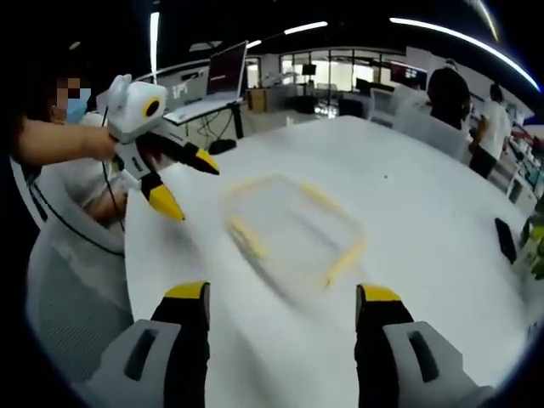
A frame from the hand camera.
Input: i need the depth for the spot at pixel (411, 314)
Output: The spot at pixel (411, 314) sits about 151 mm away.
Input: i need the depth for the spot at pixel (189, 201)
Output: The spot at pixel (189, 201) sits about 351 mm away.
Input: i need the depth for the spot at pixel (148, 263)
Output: The spot at pixel (148, 263) sits about 231 mm away.
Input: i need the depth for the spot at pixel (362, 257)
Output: The spot at pixel (362, 257) sits about 231 mm away.
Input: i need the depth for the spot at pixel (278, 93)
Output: The spot at pixel (278, 93) sits about 4356 mm away.
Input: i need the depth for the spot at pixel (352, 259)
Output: The spot at pixel (352, 259) sits about 229 mm away.
